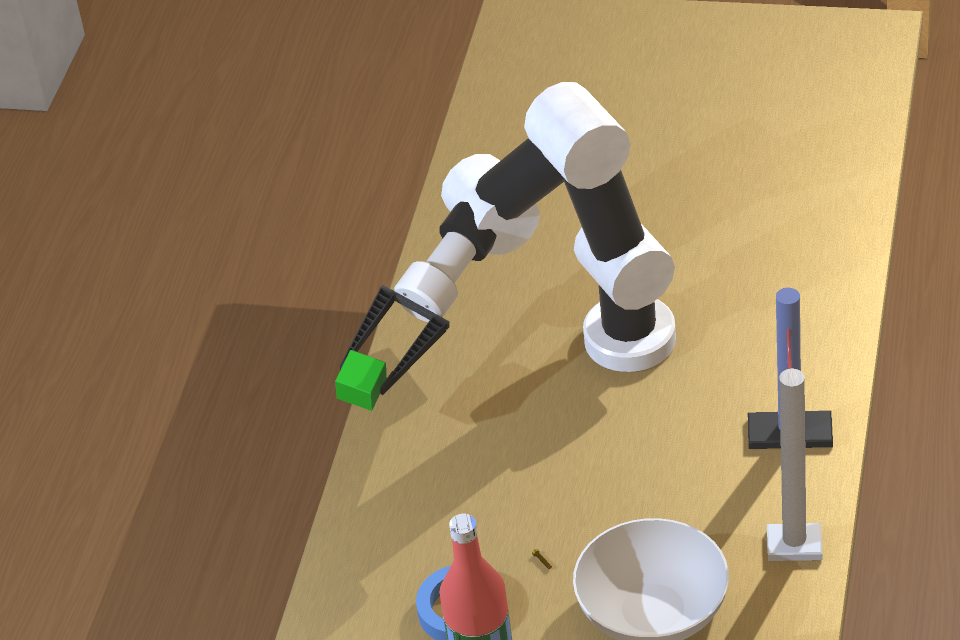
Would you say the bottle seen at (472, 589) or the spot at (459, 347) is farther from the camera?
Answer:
the spot at (459, 347)
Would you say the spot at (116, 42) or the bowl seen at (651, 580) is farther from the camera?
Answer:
the spot at (116, 42)
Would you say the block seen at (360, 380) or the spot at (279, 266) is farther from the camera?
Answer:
the spot at (279, 266)
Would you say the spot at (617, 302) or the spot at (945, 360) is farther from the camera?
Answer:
the spot at (945, 360)
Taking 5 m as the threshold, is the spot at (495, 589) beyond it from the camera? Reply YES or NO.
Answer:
NO
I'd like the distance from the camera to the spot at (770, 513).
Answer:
approximately 3.29 m
